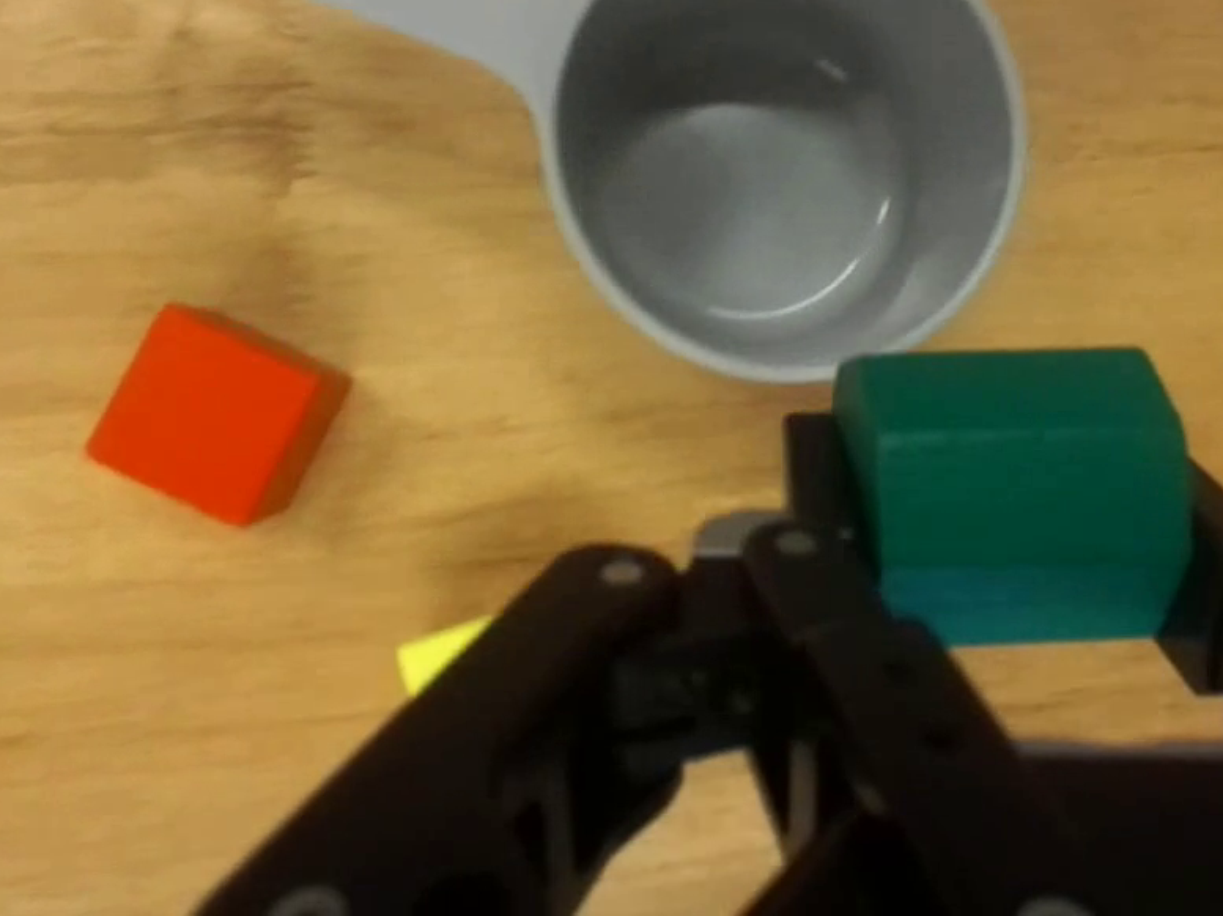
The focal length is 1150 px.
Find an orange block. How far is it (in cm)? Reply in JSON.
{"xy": [213, 425], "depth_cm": 21.7}
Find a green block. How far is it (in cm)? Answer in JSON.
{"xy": [1017, 454], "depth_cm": 14.0}
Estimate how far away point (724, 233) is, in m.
0.256
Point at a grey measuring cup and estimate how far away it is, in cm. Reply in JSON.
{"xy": [759, 68], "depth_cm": 25.4}
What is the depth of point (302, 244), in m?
0.247
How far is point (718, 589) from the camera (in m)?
0.126
